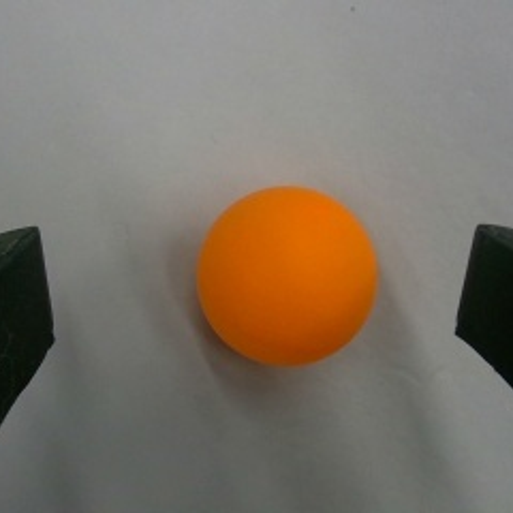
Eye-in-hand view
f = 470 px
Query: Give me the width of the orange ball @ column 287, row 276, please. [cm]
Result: I'd put it at 3.8 centimetres.
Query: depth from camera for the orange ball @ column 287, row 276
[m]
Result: Close to 0.095 metres.
